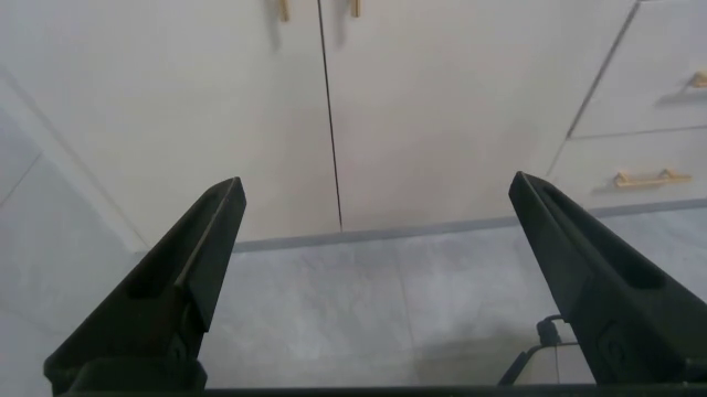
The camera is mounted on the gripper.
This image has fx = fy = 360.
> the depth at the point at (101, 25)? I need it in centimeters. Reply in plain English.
The image puts the point at (101, 25) at a depth of 41.7 centimeters.
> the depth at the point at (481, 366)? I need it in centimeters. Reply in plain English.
The image puts the point at (481, 366) at a depth of 71.1 centimeters.
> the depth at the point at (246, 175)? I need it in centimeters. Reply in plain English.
The image puts the point at (246, 175) at a depth of 62.8 centimeters.
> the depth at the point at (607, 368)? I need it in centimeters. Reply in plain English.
The image puts the point at (607, 368) at a depth of 8.0 centimeters.
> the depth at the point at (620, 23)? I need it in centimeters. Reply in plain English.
The image puts the point at (620, 23) at a depth of 48.2 centimeters.
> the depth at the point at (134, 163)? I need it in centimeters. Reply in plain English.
The image puts the point at (134, 163) at a depth of 57.9 centimeters.
